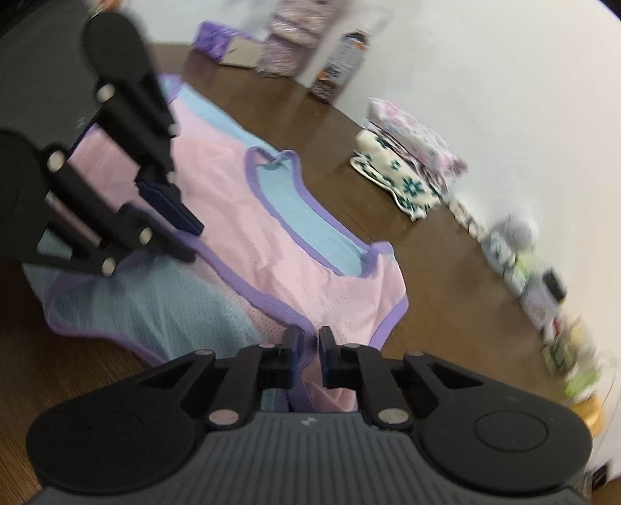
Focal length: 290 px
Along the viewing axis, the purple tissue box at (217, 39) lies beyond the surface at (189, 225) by 268 mm.
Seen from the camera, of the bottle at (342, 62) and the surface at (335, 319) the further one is the bottle at (342, 62).
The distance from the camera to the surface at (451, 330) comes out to 292 mm.
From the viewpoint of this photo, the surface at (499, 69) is 403 mm away.
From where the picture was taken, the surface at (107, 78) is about 86 mm away.
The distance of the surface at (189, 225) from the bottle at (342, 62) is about 554 mm.
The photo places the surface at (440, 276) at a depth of 353 mm.
